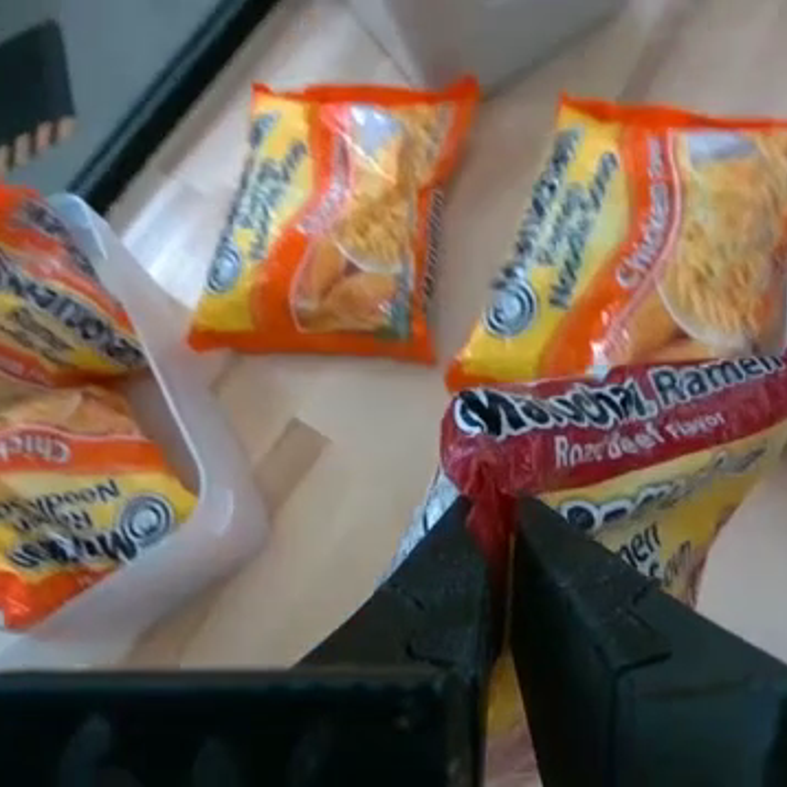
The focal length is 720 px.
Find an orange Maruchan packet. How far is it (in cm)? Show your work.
Pixel: (322, 271)
Endpoints: (236, 198), (438, 231)
Apparent size = sqrt((438 - 236)**2 + (231 - 198)**2) = 205 px
Physical size ~ 9.6 cm
Distance = focal length * physical size / apparent size = 720 * 9.6 / 205 = 33.7 cm
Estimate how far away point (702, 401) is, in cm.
12.7
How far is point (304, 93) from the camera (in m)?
0.358
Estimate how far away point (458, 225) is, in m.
0.341
